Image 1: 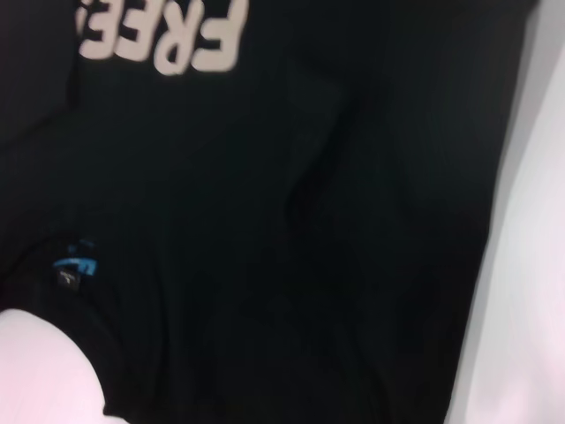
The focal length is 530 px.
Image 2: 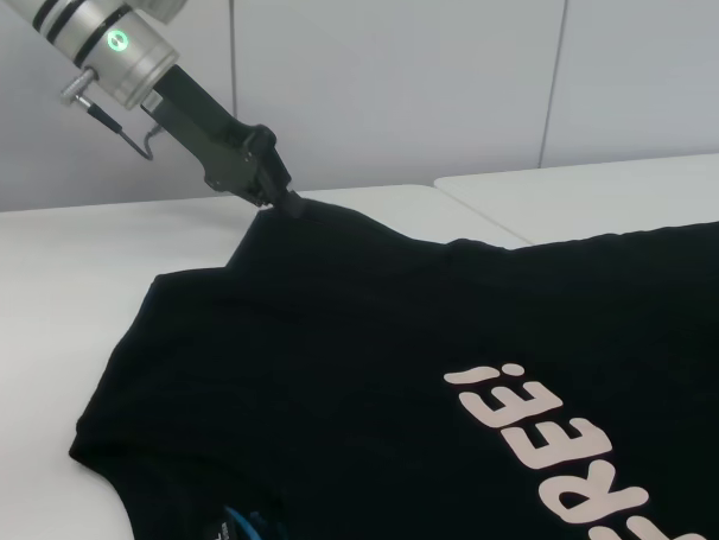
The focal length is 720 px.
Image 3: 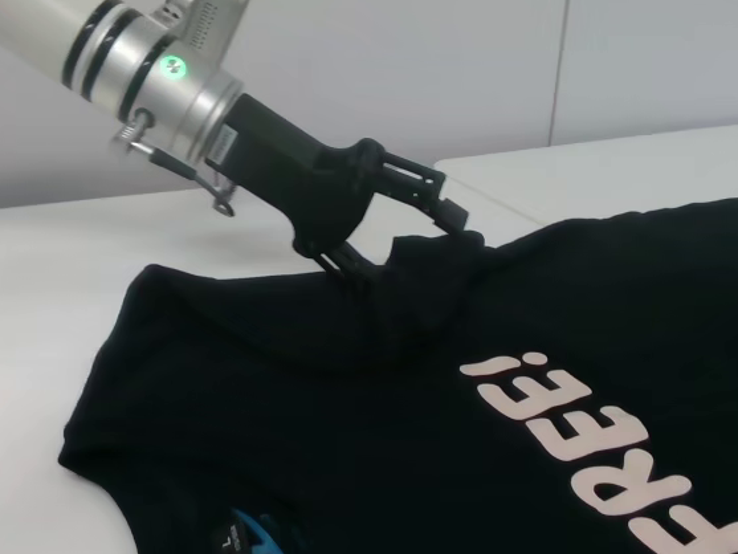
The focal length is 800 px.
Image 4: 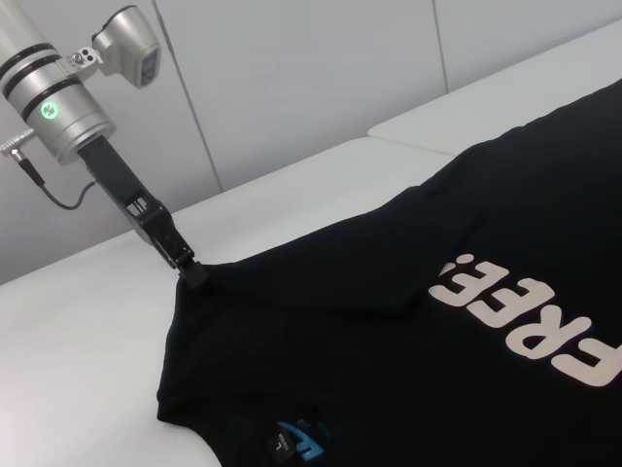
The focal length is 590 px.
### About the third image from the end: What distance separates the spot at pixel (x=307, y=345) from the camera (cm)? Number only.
47.1

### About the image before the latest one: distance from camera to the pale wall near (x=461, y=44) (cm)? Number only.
87.8

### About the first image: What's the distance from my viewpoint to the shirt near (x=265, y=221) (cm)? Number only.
29.0

